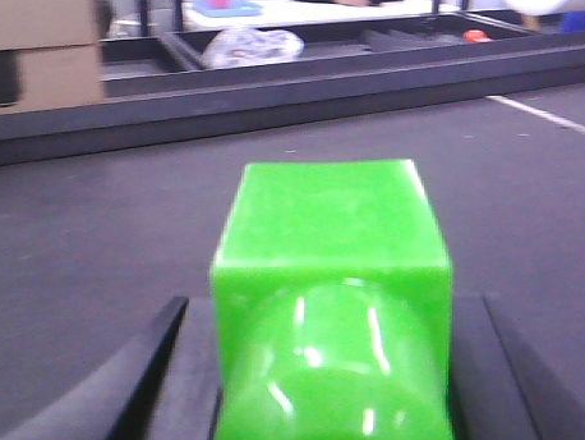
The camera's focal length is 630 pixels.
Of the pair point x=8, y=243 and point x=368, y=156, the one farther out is point x=368, y=156.
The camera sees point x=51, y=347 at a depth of sixty-one centimetres.
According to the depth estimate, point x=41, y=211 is eighty-four centimetres from the camera.
